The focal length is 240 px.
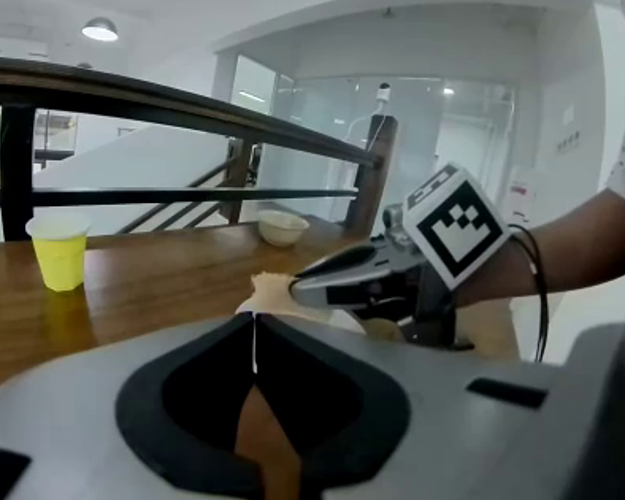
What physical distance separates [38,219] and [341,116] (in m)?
3.919

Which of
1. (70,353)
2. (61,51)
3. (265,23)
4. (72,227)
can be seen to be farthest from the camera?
(61,51)

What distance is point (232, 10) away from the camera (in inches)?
68.22

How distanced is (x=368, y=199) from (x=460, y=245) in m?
1.381

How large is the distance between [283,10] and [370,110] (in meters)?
2.019

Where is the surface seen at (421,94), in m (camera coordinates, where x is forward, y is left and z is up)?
(2.779, -1.572, 1.970)

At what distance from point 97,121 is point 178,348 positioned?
5.354 metres

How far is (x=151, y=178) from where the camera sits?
1.646 meters

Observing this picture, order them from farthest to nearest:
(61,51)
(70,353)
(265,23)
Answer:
(61,51) > (265,23) > (70,353)

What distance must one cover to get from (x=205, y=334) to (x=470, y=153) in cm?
362.2

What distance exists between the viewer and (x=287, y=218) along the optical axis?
21.90 inches

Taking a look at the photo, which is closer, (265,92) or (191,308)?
(191,308)

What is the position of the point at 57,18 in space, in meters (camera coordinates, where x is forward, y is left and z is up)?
(1.260, 4.026, 3.686)

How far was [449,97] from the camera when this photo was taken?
2658mm

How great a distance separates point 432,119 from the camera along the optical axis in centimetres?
282.9

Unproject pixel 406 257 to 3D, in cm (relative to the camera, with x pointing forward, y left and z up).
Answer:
(20.5, -7.9, -0.8)

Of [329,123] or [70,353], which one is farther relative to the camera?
[329,123]

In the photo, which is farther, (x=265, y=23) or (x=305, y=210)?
(x=305, y=210)

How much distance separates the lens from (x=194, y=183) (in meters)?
1.999

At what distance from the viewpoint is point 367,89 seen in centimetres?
310.6

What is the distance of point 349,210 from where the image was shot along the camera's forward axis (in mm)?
1408

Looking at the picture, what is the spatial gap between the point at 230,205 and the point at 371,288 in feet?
7.836

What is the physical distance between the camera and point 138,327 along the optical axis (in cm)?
20.4
